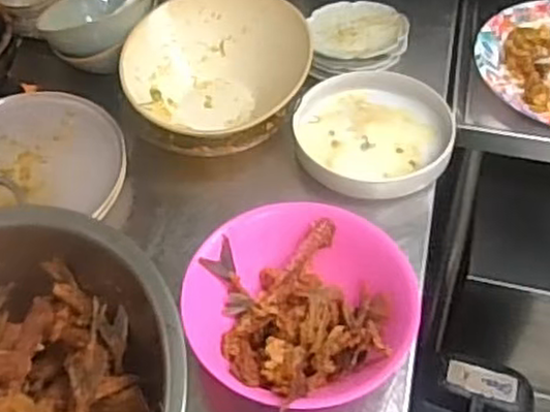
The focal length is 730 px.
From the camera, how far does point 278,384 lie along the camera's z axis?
0.66m

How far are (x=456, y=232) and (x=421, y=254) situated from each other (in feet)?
1.10

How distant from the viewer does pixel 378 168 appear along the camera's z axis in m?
0.87

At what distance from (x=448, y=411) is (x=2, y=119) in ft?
2.60

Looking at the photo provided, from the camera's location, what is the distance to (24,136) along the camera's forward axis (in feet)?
2.97

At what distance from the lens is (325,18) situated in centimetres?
102.3

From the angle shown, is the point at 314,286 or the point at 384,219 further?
the point at 384,219

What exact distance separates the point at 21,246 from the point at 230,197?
297 millimetres

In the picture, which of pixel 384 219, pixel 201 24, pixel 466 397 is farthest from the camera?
pixel 466 397

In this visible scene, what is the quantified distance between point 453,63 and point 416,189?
9.50 inches

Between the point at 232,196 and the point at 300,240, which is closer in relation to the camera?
the point at 300,240

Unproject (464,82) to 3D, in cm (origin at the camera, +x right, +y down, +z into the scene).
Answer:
(25.2, -16.8, 98.7)

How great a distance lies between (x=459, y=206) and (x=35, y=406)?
0.70m

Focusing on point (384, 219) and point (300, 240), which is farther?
point (384, 219)

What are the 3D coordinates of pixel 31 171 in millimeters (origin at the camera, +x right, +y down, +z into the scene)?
(-301, -42, 875)

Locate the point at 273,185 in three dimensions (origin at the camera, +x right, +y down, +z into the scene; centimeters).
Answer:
(-0.3, -2.7, 90.1)

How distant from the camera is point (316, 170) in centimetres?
88.7

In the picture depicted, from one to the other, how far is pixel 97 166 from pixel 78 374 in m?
0.36

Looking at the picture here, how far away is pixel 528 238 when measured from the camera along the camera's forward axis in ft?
4.57

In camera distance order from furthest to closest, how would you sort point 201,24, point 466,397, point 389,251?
point 466,397, point 201,24, point 389,251

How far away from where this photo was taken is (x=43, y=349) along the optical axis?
2.146 feet

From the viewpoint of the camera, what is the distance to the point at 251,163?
0.90 metres

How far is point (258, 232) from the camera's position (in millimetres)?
763
